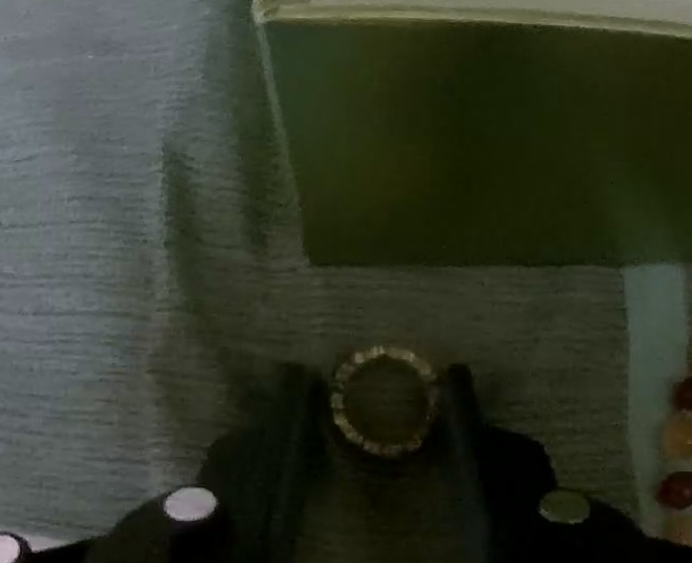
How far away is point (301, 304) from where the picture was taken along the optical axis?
0.421ft

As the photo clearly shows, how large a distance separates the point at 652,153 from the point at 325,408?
0.242 ft

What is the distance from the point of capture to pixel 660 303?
0.126m

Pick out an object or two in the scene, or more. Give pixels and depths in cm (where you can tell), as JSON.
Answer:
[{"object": "small beaded ring", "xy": [384, 413]}, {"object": "open green box", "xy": [689, 165], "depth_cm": 9.0}]

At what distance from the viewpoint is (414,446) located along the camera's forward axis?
117mm

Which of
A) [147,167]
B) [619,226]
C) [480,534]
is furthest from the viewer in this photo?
[147,167]

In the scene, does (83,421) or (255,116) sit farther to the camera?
(255,116)

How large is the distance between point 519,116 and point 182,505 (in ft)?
0.223

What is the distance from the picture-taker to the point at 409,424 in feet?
0.393

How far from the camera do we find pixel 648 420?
0.117 metres

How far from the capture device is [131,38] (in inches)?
6.16

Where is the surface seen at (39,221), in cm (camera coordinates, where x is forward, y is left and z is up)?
(13.7, 7.1, 1.3)

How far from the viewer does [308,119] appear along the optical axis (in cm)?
8.5

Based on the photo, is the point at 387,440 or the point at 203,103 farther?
the point at 203,103

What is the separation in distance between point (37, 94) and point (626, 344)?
15.5cm

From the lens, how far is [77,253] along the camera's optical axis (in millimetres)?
134

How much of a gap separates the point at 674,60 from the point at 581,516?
5.9 centimetres

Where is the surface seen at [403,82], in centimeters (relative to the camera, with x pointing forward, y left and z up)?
(7.6, -0.7, 2.4)
